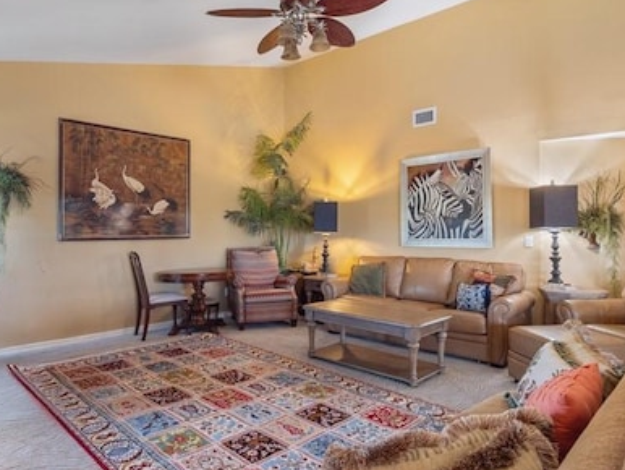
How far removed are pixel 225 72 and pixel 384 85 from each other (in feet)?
7.15

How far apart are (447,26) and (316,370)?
4104mm

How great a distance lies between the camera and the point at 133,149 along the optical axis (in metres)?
5.02

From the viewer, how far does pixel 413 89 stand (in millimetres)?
5401

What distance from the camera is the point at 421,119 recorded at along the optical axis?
5.35m

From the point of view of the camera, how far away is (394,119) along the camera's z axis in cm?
560

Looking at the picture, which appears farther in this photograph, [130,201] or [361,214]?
[361,214]

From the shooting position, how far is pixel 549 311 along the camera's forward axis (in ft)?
14.3

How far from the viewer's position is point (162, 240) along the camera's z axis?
5.34 metres

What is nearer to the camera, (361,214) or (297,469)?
(297,469)

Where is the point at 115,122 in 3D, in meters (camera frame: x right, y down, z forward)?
(-2.29, -1.30, 4.88)

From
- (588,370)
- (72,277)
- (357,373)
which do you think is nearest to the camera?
(588,370)

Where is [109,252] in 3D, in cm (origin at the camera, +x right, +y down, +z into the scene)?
(-237, 20, 487)

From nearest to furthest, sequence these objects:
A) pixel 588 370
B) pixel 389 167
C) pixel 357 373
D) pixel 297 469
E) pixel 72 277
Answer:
1. pixel 588 370
2. pixel 297 469
3. pixel 357 373
4. pixel 72 277
5. pixel 389 167

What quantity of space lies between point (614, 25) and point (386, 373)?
3.75 meters

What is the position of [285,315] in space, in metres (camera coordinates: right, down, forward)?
(-0.35, 1.00, 5.36)

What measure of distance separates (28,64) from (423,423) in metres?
4.84

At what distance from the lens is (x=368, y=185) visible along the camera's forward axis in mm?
5892

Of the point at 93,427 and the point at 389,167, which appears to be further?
the point at 389,167

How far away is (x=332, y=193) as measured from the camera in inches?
248

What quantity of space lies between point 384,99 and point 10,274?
15.6 ft

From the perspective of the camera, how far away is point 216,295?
5.85 m

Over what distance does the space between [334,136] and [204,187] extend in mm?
1979
